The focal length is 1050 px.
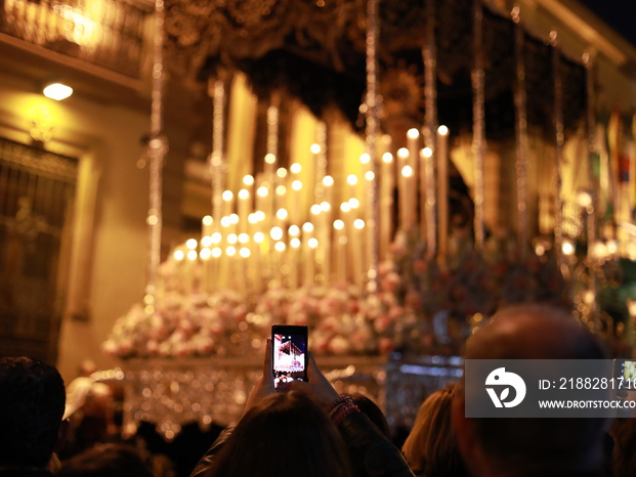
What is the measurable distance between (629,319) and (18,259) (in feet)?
37.4

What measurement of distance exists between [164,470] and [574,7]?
1172 centimetres

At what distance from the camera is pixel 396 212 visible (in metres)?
8.66

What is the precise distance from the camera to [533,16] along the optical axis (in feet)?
50.2

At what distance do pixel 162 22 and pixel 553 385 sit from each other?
743 cm

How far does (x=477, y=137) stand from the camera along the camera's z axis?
28.9 feet

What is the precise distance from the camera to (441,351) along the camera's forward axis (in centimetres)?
682

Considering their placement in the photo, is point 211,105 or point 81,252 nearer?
point 81,252

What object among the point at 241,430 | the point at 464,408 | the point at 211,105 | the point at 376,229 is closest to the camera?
the point at 464,408

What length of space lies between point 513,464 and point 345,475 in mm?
554

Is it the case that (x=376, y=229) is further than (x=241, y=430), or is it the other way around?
(x=376, y=229)

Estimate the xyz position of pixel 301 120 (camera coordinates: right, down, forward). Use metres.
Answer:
(-0.18, -1.30, 11.52)

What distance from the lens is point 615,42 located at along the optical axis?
60.2 feet

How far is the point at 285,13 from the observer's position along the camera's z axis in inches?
314

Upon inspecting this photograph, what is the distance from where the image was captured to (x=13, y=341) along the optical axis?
966 centimetres

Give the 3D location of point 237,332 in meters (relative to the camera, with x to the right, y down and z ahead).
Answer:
(-0.56, 0.65, 7.24)

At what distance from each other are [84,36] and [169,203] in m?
2.33

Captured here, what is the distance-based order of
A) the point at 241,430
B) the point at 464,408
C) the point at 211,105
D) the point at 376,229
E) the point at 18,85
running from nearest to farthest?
the point at 464,408 → the point at 241,430 → the point at 376,229 → the point at 18,85 → the point at 211,105

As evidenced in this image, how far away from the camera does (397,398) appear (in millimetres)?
6523

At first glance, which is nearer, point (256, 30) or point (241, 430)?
point (241, 430)

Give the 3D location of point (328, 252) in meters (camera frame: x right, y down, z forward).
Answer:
(0.07, 0.10, 7.27)

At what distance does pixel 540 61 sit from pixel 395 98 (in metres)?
1.44

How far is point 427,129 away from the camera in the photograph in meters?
8.08
